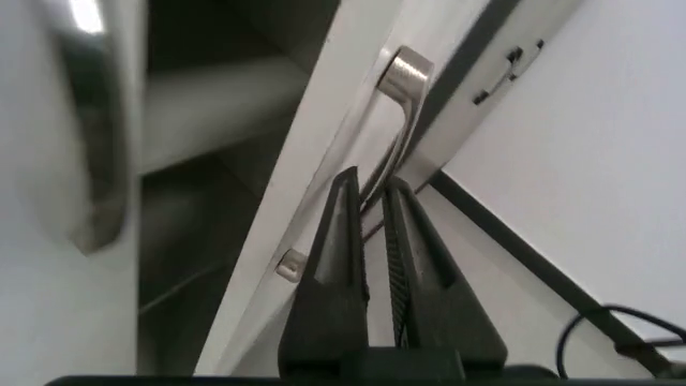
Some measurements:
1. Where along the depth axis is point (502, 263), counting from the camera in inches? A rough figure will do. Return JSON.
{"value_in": 49}
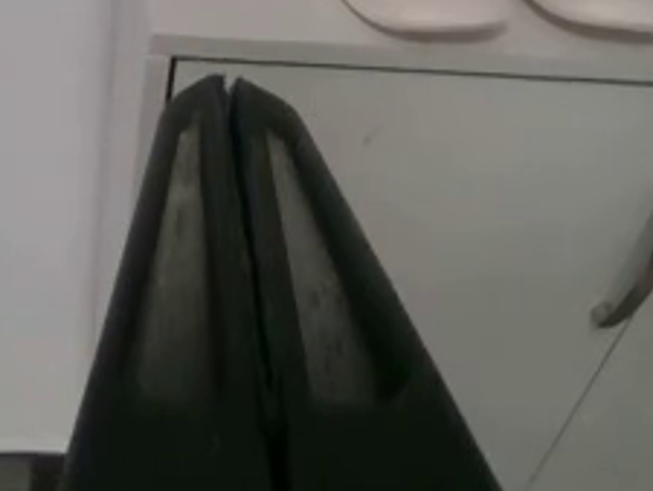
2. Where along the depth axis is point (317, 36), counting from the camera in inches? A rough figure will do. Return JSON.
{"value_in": 13}
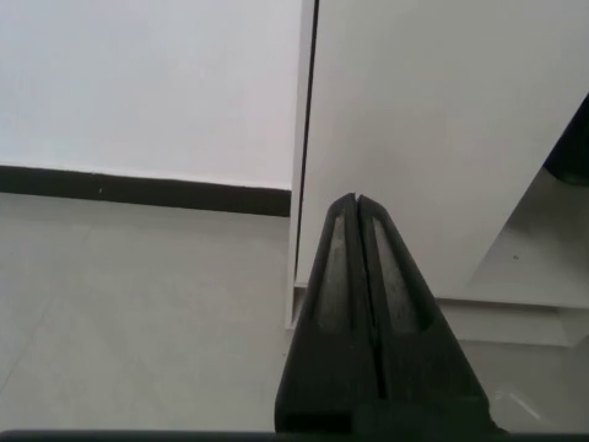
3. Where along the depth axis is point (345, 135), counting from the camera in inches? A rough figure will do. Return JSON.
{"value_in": 13}
